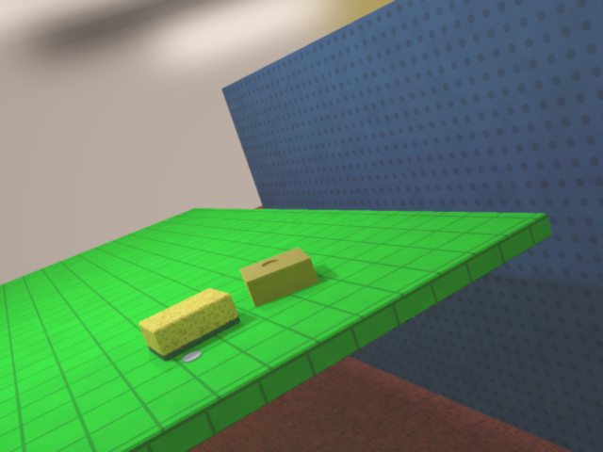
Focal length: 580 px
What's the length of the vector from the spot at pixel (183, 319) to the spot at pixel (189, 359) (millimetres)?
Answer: around 49 mm
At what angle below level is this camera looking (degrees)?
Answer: around 12°
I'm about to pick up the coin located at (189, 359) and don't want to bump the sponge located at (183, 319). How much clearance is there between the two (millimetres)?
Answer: around 16 mm
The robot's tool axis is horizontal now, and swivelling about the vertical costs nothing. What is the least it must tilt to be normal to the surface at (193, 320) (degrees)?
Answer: around 0°
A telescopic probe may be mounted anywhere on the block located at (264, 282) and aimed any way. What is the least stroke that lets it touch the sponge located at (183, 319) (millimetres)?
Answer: around 32 mm
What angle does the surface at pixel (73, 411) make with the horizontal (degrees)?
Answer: around 0°
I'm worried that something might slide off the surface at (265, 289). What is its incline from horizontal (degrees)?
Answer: around 90°
